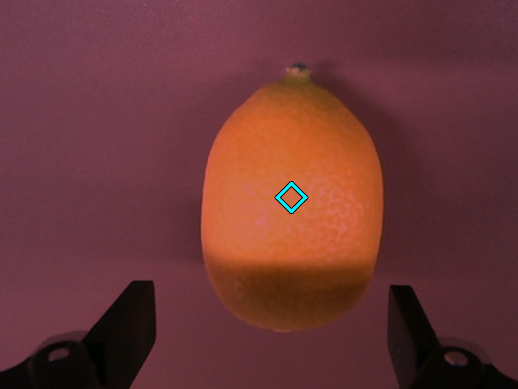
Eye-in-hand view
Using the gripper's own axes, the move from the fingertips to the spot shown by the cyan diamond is 0.3 in right, 1.8 in up and 0.9 in back.
